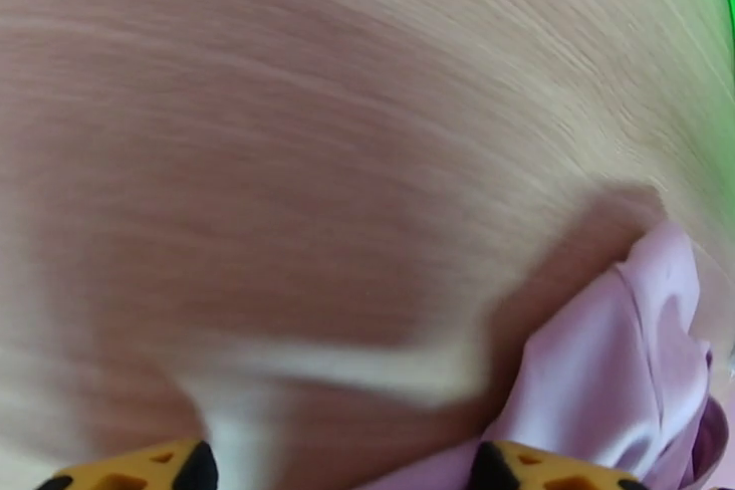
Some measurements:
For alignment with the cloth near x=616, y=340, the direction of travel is right.
